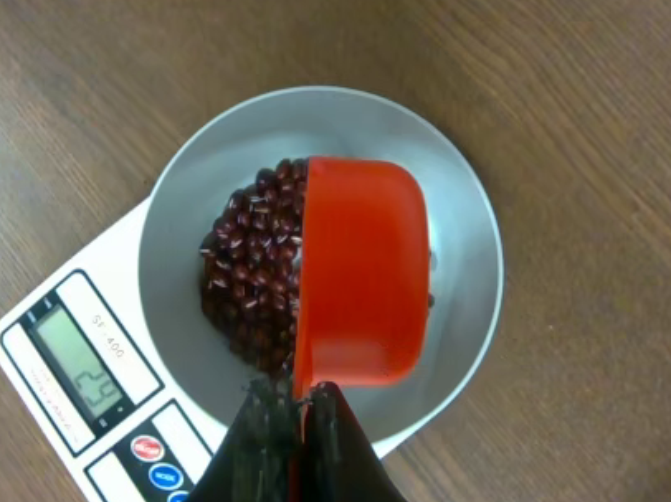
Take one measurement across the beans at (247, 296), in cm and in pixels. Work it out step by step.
True size ≈ 7.2 cm
Opposite edges: (244, 362), (255, 180)
Size in pixels = √((255 - 244)² + (362 - 180)²) = 182 px
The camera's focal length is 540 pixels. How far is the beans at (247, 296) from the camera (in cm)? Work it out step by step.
Depth = focal length × true size / size in pixels = 540 × 7.2 / 182 = 21.4 cm
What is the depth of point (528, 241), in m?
0.254
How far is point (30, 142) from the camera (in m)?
0.279
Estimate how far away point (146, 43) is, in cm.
28.2
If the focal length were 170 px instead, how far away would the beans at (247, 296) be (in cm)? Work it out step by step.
Depth = focal length × true size / size in pixels = 170 × 7.2 / 182 = 6.7 cm
